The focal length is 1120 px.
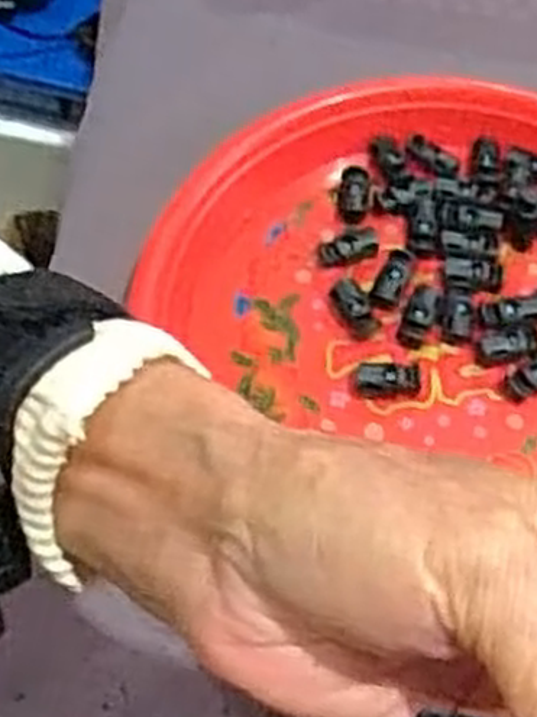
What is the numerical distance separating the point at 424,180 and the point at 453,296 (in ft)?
0.21

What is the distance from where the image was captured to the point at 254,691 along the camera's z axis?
0.772ft

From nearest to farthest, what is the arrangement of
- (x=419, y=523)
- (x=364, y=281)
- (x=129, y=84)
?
(x=419, y=523)
(x=364, y=281)
(x=129, y=84)

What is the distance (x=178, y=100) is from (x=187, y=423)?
1.271 feet

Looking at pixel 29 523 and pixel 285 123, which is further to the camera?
pixel 285 123

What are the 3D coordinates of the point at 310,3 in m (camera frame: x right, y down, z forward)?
(0.022, -0.187, 0.575)

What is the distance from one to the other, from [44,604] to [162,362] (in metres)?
0.18

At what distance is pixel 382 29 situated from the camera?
574 mm

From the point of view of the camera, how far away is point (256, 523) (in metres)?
0.23

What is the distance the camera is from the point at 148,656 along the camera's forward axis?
424 millimetres

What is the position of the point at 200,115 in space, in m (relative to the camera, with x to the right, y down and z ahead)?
(-0.037, -0.133, 0.605)

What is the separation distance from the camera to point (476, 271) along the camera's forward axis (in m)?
0.49

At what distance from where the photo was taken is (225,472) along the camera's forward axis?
24.1 cm

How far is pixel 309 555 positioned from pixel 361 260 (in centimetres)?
28.9

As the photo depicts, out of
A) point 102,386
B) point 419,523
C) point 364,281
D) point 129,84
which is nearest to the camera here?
point 419,523

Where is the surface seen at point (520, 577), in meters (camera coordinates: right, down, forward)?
(0.046, 0.040, 0.205)

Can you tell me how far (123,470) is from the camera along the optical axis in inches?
10.30

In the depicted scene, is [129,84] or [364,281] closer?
[364,281]

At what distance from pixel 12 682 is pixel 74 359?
18.5 centimetres

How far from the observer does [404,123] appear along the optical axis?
0.52 m

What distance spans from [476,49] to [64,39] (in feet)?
1.65

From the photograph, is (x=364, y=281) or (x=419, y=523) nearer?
(x=419, y=523)

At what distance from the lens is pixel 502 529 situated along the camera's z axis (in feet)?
0.69
